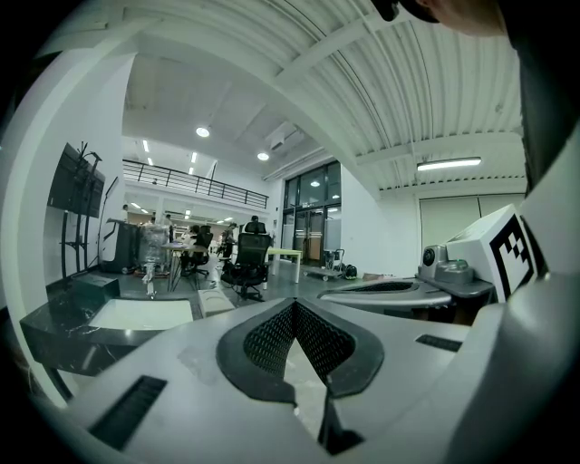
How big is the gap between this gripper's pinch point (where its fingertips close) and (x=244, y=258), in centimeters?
192.3

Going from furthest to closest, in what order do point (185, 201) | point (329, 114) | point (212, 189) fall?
point (212, 189) > point (185, 201) > point (329, 114)

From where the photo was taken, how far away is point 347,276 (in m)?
3.390

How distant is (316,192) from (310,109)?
4332 millimetres

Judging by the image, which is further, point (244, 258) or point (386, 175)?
point (386, 175)

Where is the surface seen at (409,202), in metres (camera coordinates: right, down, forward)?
(3.080, -0.754, 2.926)

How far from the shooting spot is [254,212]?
6410 millimetres

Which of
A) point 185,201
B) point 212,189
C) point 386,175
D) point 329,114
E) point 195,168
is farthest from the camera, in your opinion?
point 195,168

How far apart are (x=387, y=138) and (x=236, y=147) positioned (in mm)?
6159

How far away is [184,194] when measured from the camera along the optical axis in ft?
14.387

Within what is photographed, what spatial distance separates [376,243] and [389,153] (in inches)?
97.23

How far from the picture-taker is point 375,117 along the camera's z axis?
127.7cm

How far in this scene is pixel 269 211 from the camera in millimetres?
6888

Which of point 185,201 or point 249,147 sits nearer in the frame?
point 185,201

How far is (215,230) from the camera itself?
6.930m

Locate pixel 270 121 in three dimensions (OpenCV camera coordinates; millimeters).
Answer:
(-803, -4032, 4223)

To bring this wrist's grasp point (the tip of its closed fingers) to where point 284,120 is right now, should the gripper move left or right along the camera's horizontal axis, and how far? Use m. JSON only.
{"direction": "left", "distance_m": 0.303}

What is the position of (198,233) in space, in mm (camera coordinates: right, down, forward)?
(-1908, 47, 2451)

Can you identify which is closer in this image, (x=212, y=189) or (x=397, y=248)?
(x=397, y=248)

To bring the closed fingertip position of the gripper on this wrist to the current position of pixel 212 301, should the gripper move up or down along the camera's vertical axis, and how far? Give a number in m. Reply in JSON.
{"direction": "down", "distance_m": 0.245}

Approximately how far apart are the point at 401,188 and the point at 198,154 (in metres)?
8.063

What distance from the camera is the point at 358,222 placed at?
12.796 feet

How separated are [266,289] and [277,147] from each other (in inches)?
183.55

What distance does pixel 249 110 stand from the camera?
12.060 feet

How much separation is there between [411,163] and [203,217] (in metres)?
7.722

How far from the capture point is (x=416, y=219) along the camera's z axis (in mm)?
2784

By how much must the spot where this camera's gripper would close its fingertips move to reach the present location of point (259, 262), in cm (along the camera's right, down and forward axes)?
(-47.1, 39.2, 177.4)
